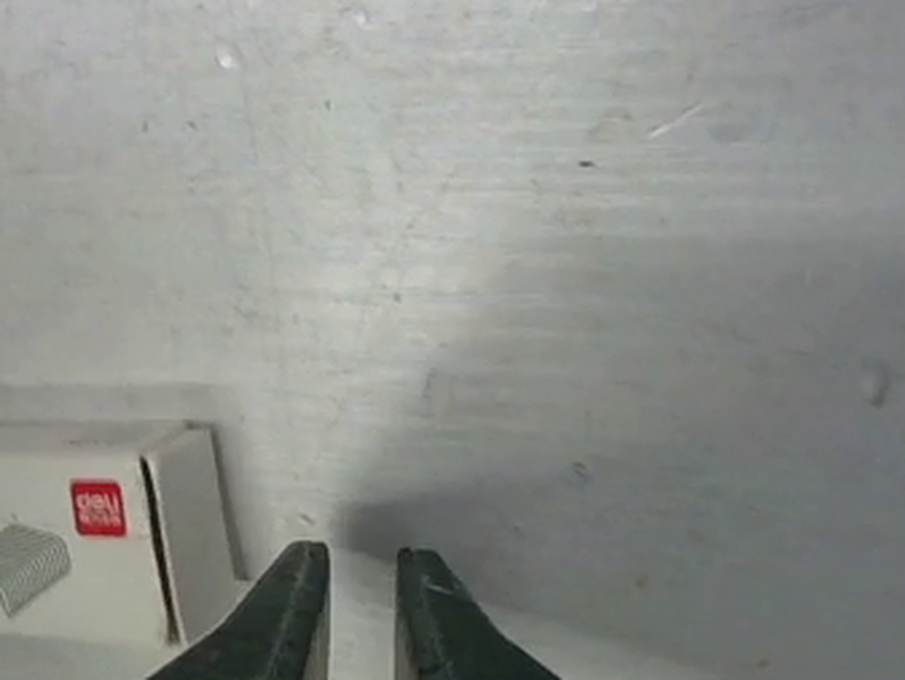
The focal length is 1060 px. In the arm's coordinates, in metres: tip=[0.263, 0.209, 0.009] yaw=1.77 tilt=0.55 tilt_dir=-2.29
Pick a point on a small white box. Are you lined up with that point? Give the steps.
Small white box: pixel (79, 533)
Going straight down, the gripper lands at: (377, 546)
Gap right in the picture ≈ -0.039 m
Gap up in the picture ≈ 0.004 m
Picture right, in the arm's axes = (cos(yaw), sin(yaw)) = (cos(1.77), sin(1.77)) = (-0.198, 0.980)
Picture up, in the arm's axes = (-sin(yaw), cos(yaw)) = (-0.980, -0.198)
Move = gap right × picture right + gap up × picture up = -0.039 × (-0.198, 0.980) + 0.004 × (-0.980, -0.198) = (0.004, -0.039) m
New position = tip + move = (0.263, 0.209) + (0.004, -0.039) = (0.267, 0.170) m
Length of the move = √(0.004² + (-0.039)²) = 0.039 m
Lined up (within 0.02 m)? 0.039 ≥ 0.02, so no
